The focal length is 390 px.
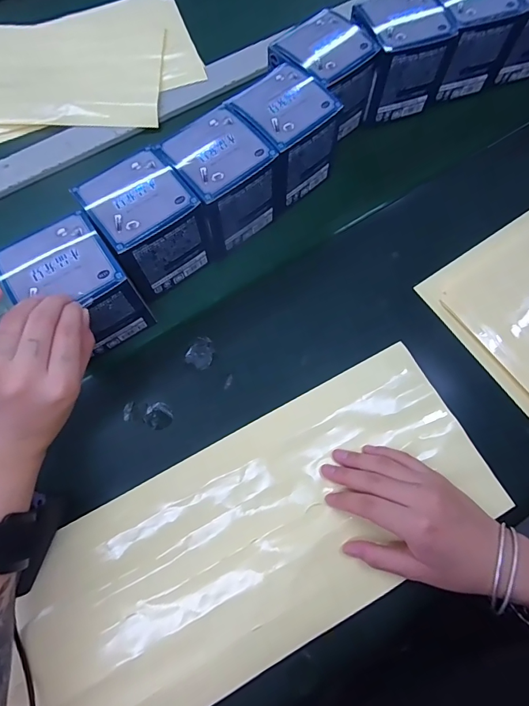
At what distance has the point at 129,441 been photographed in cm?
35.3

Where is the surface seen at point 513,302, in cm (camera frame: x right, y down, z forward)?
(24.6, -5.0, 38.2)

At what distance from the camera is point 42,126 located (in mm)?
461

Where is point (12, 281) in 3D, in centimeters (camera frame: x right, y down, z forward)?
(-18.9, -5.4, 29.7)

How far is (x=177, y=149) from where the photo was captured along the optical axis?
1.123 ft

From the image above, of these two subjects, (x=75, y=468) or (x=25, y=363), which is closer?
(x=25, y=363)

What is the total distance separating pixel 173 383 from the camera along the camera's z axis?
36.8 cm

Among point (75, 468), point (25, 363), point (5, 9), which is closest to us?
point (25, 363)

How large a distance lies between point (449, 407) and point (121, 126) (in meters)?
0.477

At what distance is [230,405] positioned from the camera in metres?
0.365

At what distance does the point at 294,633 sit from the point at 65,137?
0.566 meters

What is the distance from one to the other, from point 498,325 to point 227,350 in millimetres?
262

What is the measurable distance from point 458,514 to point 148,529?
0.244 metres

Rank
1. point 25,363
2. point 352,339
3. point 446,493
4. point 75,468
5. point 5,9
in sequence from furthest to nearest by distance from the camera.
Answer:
point 5,9, point 352,339, point 75,468, point 446,493, point 25,363

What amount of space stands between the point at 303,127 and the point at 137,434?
314mm

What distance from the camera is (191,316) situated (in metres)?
0.387

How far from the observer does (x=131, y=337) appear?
0.378 meters

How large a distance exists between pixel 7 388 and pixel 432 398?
13.01 inches

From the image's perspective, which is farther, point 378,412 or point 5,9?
point 5,9

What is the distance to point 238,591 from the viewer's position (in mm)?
310

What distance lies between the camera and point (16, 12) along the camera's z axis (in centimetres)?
52.2

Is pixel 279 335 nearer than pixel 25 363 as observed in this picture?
No

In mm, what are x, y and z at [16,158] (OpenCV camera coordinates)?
(-284, -223, 450)
